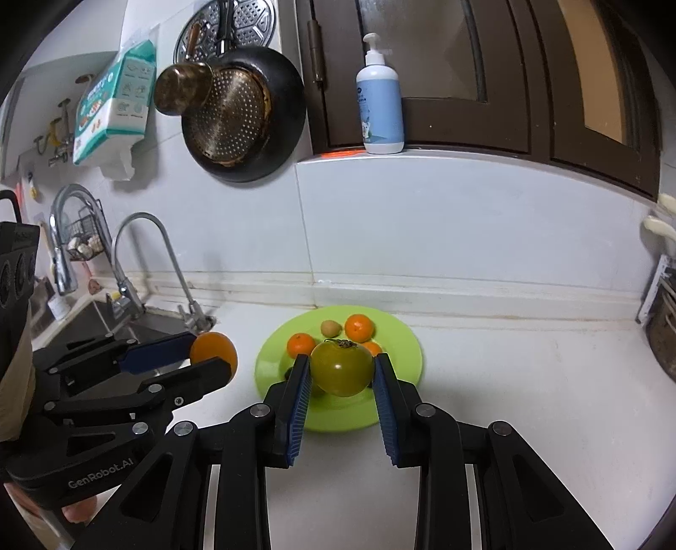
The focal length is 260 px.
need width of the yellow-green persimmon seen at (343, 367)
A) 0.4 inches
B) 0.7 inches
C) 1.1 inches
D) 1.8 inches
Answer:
C)
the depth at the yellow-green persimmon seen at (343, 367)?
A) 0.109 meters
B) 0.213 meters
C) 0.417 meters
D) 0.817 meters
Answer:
A)
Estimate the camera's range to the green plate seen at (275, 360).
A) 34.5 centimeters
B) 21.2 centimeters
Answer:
A)
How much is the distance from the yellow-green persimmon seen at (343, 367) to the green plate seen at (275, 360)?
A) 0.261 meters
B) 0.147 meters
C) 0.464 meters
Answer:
A)
